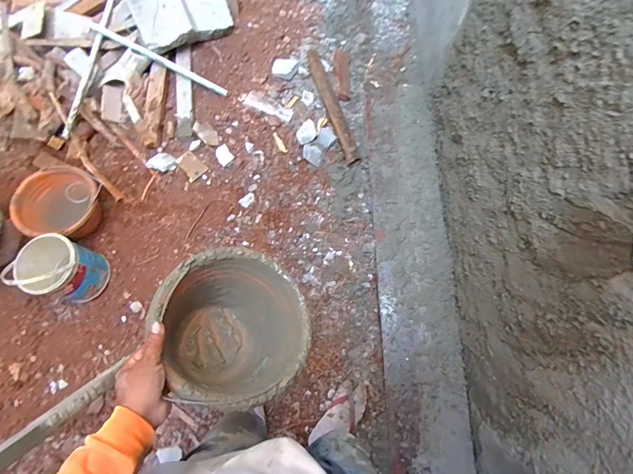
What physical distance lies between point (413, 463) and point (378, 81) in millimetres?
1442

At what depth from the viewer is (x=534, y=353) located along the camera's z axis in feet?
2.64

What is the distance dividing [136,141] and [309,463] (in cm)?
142.8

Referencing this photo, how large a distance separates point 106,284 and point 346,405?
95.6cm

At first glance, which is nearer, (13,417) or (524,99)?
(524,99)

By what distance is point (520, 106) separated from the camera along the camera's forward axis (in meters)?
0.81

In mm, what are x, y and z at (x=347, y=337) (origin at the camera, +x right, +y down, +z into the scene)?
(113, 361, 1330)

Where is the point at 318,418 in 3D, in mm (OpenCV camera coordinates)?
(9, 613, 1254)

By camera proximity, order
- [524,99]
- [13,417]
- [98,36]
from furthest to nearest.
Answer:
[98,36] > [13,417] > [524,99]

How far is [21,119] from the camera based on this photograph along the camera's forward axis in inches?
63.89

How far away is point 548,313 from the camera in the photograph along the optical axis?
0.74 m

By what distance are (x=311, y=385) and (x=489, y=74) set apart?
3.652 feet

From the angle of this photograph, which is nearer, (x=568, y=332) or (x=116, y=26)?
(x=568, y=332)

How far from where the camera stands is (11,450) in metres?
0.80

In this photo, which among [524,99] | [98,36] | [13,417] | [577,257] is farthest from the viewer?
[98,36]

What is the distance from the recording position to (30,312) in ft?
4.52

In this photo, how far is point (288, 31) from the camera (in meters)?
1.74

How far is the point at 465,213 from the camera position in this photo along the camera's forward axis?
1.16m

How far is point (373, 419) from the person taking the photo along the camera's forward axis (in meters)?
1.23

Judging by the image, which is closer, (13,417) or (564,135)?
(564,135)

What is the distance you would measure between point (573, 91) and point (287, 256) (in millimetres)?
1010

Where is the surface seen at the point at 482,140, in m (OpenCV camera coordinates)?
(0.461, -0.268, 1.021)

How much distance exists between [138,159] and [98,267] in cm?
48.3
